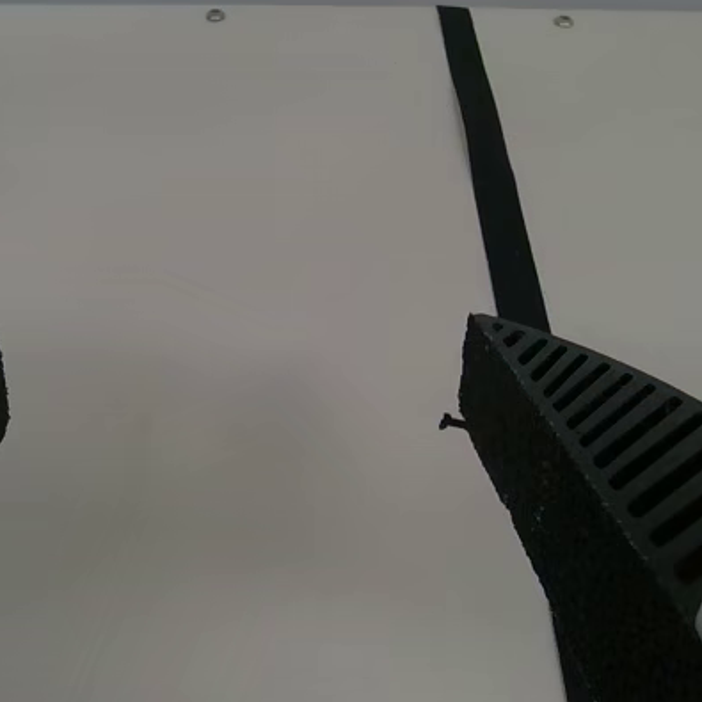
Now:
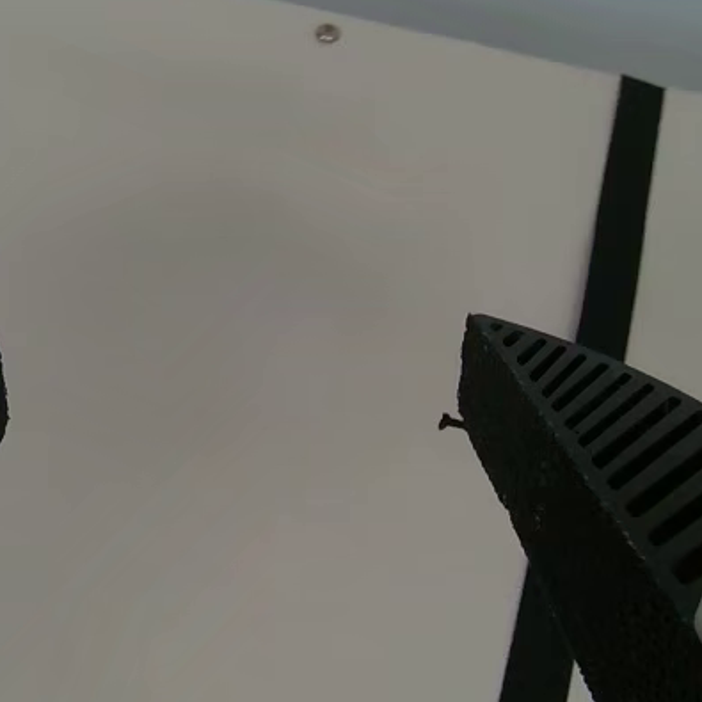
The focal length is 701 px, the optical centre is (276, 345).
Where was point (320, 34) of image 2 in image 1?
[210, 16]
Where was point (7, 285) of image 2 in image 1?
[6, 202]
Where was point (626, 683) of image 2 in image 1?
on the gripper
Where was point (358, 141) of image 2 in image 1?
[263, 71]
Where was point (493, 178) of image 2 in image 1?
[370, 75]
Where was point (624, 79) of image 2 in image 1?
[439, 9]
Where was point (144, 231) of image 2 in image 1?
[113, 149]
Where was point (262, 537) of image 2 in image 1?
[280, 308]
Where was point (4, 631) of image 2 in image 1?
[81, 421]
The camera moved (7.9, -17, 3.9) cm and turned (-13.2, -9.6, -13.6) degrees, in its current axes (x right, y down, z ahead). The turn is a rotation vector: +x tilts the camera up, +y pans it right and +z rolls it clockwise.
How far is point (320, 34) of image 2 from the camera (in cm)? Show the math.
Match in image 1: (210, 16)
Lens distortion: small
Without the rotation = (210, 16) rotated by (13.2, 9.6, 13.6) degrees = (440, -205)
Shift in y = -205 - 34 = -239 px
Pixels from centre = -205 - 345 = -550 px
Depth = (focal length * move down - pixels from centre * move ahead) / shift = (701 * (-17) - (-550) * 3.9) / (-239) = (-11917 - (-2145)) / (-239) = -9772 / (-239) = 40.9 cm
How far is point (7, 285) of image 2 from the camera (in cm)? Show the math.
Match in image 1: (6, 202)
Lens distortion: small
Without the rotation = (6, 202) rotated by (13.2, 9.6, 13.6) degrees = (178, -16)
Shift in y = -16 - 285 = -301 px
Pixels from centre = -16 - 345 = -361 px
Depth = (focal length * move down - pixels from centre * move ahead) / shift = (701 * (-17) - (-361) * 3.9) / (-301) = (-11917 - (-1407.9)) / (-301) = -10509.1 / (-301) = 34.9 cm
